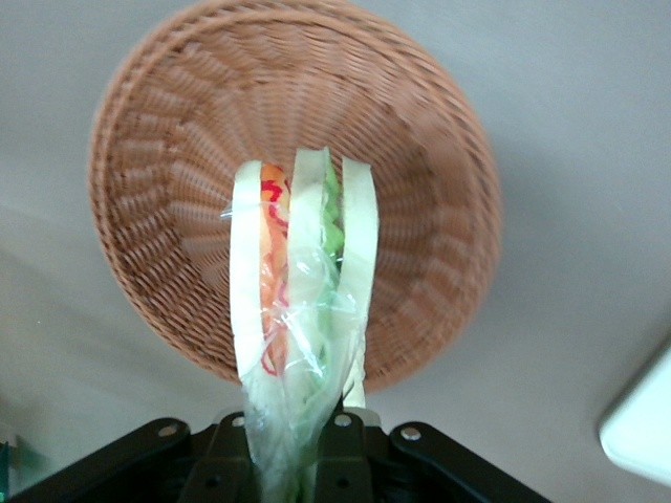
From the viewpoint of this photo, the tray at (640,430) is 13.8 in away.
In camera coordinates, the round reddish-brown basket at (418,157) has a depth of 11.3 in.
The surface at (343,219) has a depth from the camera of 5.6 in.
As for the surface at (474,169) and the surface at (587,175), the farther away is the surface at (587,175).
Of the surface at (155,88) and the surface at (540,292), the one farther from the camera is the surface at (540,292).
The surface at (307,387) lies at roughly 4.9 in from the camera.
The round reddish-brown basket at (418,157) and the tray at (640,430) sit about 12.1 in from each other.
